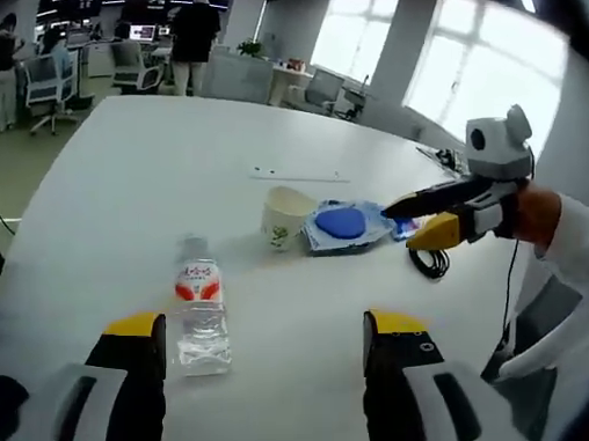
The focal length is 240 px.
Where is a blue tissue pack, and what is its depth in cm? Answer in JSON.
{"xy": [343, 227], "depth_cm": 43.1}
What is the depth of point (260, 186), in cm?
49.8
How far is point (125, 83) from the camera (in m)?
2.103
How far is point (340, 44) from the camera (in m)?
3.286
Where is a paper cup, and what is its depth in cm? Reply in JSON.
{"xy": [289, 215], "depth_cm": 31.6}
